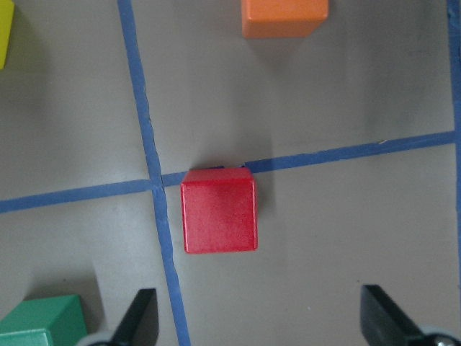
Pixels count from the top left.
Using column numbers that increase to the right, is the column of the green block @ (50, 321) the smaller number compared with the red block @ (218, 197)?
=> yes
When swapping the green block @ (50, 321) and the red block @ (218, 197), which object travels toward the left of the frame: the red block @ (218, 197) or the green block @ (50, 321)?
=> the red block
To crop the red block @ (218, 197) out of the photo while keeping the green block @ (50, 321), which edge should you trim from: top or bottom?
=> top
